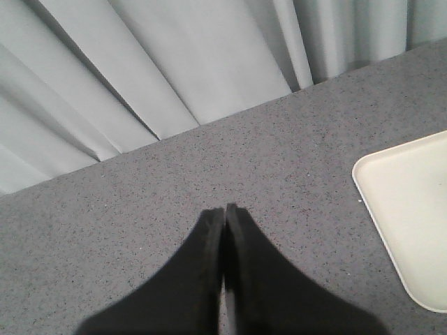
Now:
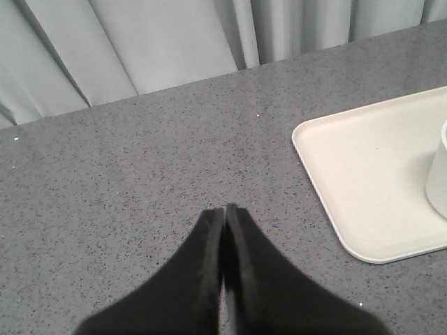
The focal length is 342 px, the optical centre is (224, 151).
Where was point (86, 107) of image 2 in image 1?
[156, 141]
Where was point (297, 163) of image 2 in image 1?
[359, 201]
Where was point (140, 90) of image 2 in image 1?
[201, 121]
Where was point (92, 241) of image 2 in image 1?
hidden
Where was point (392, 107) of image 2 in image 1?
out of view
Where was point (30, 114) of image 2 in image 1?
[110, 152]
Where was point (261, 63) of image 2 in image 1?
[315, 83]
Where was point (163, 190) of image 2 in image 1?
hidden
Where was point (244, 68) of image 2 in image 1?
[297, 89]
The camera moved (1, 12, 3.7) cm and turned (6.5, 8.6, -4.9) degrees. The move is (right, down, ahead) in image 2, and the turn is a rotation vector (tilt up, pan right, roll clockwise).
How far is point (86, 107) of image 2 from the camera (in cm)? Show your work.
In image 1: (156, 141)
Lens distortion: small
Corrected for the turn = (156, 141) rotated by (-6.5, -8.6, 4.9) degrees = (100, 172)
Disparity in y = 172 − 107 = 65 px
Pixels from centre = 172 − 151 = 21 px
Depth = (focal length × move down − pixels from centre × move ahead) / disparity = (342 × 12 − 21 × 3.7) / 65 = (4104 − 77.7) / 65 = 4026.3 / 65 = 61.9 cm
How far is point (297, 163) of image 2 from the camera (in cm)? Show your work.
In image 1: (359, 201)
Lens distortion: small
Corrected for the turn = (359, 201) rotated by (-6.5, -8.6, 4.9) degrees = (299, 247)
Disparity in y = 247 − 163 = 84 px
Pixels from centre = 247 − 151 = 96 px
Depth = (focal length × move down − pixels from centre × move ahead) / disparity = (342 × 12 − 96 × 3.7) / 84 = (4104 − 355.2) / 84 = 3748.8 / 84 = 44.6 cm
